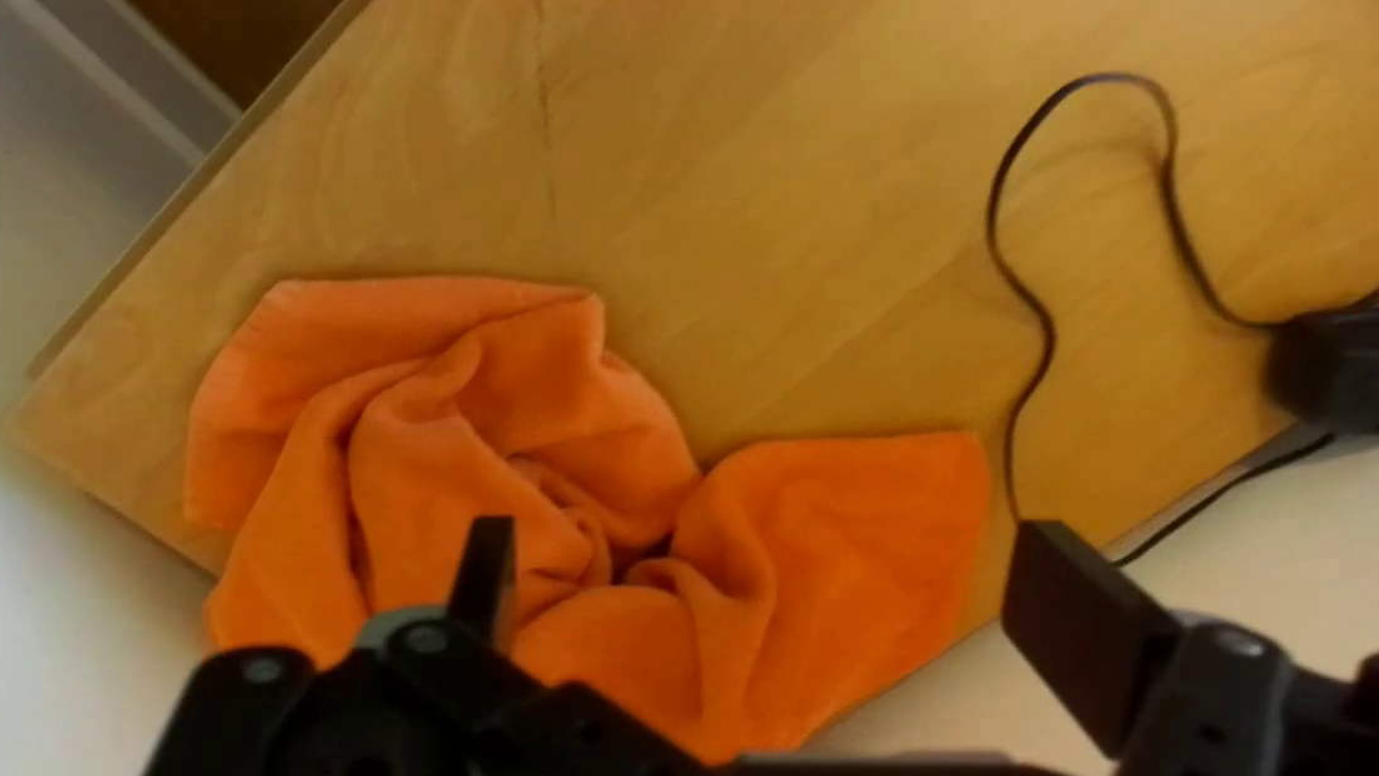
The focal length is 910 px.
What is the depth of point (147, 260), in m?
0.427
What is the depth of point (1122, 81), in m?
0.404
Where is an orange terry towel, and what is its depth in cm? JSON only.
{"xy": [417, 403], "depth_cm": 41.2}
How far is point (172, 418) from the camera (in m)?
0.465
